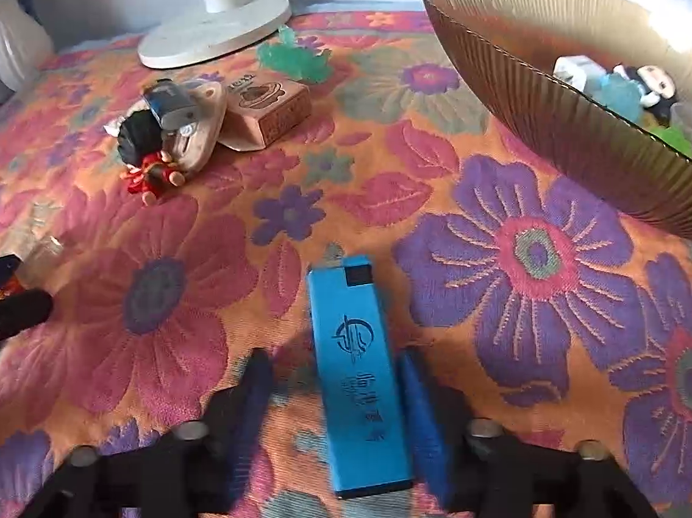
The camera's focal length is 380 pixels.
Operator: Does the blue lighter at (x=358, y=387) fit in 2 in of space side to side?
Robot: yep
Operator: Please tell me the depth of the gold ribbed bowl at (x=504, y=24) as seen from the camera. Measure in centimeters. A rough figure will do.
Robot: 22 cm
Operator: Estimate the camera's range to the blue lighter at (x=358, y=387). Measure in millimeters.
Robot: 97 mm
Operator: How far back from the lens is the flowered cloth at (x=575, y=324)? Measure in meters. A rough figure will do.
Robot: 0.12 m
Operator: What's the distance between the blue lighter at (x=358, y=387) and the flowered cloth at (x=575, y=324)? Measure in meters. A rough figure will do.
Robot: 0.09 m
